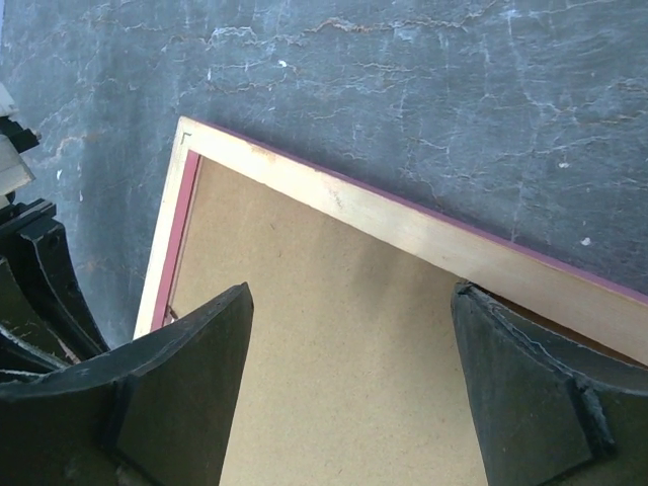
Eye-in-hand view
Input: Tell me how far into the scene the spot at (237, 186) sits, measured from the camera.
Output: 8.9 inches
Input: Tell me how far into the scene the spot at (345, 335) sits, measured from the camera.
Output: 7.2 inches
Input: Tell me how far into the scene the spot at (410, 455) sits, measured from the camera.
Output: 6.5 inches
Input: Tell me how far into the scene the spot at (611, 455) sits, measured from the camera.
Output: 2.2 inches
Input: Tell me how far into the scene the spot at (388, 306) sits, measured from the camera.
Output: 6.7 inches
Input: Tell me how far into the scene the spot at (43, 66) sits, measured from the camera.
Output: 16.2 inches
